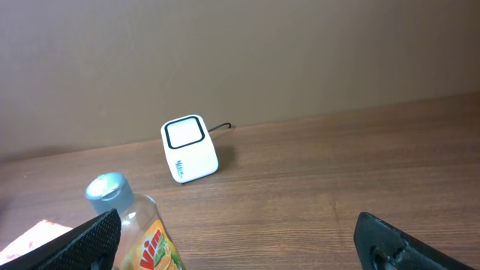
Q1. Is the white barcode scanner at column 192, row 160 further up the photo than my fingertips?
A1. yes

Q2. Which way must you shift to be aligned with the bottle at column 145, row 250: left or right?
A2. left

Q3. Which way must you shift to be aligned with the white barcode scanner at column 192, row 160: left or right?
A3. left

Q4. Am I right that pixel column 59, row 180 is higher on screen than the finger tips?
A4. yes

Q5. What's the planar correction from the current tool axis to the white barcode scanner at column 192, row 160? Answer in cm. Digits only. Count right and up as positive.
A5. -8.6, -15.8

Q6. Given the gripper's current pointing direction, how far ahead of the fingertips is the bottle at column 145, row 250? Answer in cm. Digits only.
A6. 7.4

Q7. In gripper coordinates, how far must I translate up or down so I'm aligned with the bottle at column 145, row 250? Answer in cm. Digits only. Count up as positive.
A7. -10.5

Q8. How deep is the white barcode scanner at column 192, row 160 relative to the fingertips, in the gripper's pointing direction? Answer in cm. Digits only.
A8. 31.6

